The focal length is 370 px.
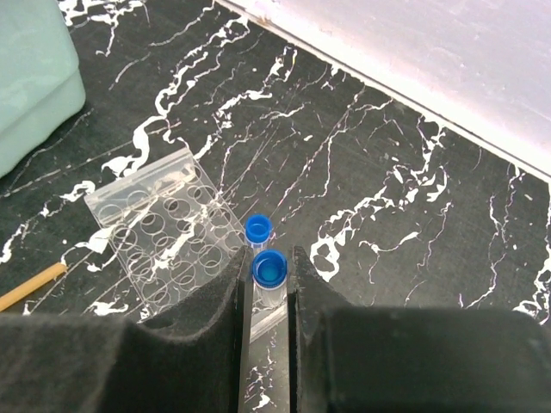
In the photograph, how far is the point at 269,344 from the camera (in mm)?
246

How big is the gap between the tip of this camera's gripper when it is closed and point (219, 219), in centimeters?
13.5

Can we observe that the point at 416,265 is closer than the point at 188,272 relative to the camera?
No

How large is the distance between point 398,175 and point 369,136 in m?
0.04

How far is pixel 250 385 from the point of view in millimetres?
235

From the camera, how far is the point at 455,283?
277 mm

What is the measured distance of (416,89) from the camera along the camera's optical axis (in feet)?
1.15

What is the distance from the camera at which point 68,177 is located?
28.2cm

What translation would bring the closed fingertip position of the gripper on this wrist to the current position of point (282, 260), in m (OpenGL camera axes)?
(0.005, 0.000, 0.020)

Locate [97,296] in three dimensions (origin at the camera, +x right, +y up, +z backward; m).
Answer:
(-0.117, -0.059, -0.249)

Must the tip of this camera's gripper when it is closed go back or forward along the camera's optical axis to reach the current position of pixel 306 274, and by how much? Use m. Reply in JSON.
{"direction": "back", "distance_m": 0.042}

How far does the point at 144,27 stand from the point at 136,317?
0.27m

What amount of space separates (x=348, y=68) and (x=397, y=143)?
92mm

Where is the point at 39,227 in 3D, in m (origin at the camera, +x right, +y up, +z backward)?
(-0.164, -0.015, -0.264)

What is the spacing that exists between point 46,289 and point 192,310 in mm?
213

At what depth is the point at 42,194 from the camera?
0.28 m

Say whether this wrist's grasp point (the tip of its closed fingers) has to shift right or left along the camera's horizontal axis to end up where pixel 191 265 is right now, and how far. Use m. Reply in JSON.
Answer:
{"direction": "left", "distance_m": 0.056}

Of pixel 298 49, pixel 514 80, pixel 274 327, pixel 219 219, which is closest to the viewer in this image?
pixel 274 327

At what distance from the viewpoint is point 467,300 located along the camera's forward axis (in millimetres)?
273

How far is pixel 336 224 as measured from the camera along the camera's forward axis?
0.29 meters

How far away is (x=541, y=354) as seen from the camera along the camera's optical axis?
31 mm

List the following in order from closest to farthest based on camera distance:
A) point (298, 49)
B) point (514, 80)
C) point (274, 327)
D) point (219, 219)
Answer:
point (274, 327) → point (219, 219) → point (514, 80) → point (298, 49)

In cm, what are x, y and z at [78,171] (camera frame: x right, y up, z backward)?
(-14.8, 2.6, -28.5)

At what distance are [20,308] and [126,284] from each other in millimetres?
65

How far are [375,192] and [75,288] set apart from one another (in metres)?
0.23

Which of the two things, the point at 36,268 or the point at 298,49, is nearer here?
the point at 36,268

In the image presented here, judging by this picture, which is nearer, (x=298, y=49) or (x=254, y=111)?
(x=254, y=111)
